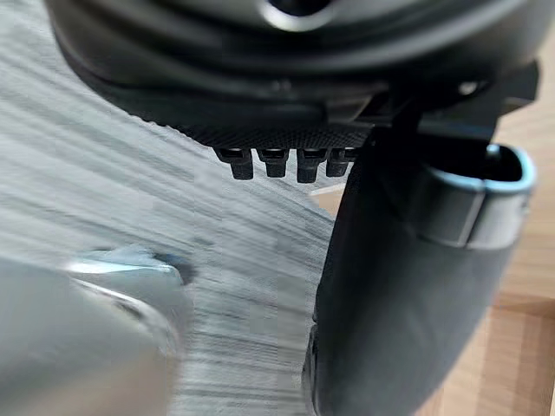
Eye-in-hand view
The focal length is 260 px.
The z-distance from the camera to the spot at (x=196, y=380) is 23 in.
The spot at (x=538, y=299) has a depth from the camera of 22 in.
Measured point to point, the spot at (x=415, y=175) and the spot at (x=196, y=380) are 27 in apart.
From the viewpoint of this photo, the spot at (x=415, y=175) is 2 in away.
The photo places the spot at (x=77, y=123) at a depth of 19 in.
